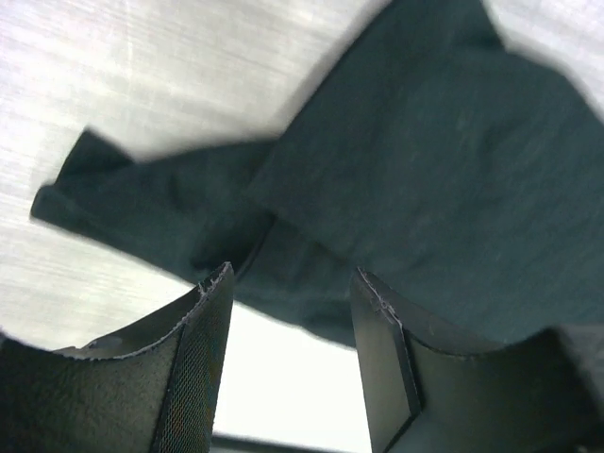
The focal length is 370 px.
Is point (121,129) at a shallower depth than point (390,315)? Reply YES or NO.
NO

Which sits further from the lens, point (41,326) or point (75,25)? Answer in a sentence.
Ranking point (75,25) and point (41,326) by depth, the farther comes out as point (41,326).

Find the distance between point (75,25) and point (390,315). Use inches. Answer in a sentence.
The 3D distance between point (75,25) and point (390,315) comes to 6.4 inches.

